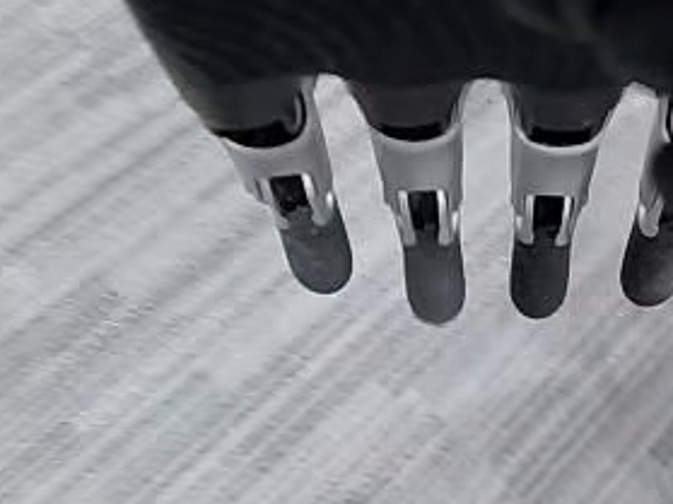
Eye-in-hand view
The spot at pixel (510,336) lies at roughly 61 cm from the camera.
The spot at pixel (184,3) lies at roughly 9 cm from the camera.
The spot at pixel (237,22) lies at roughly 9 cm from the camera.
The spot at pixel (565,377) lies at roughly 60 cm from the camera.
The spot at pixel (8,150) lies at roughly 67 cm from the camera.
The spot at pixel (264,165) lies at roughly 14 cm from the camera.
